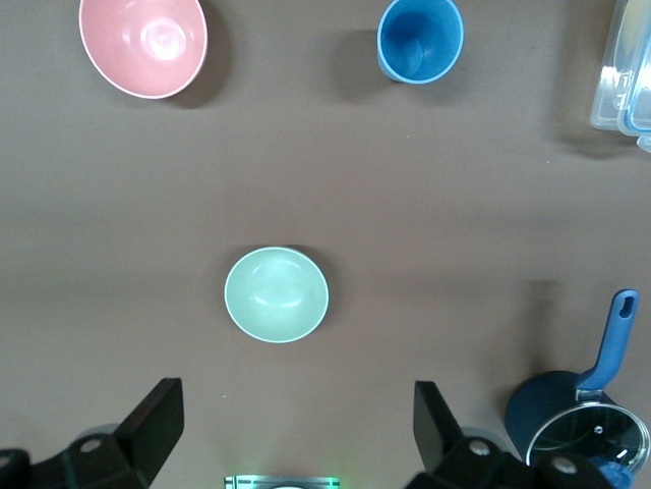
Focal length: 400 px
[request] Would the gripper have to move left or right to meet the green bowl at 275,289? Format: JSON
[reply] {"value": "left"}
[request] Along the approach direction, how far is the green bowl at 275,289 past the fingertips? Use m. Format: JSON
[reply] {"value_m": 0.394}
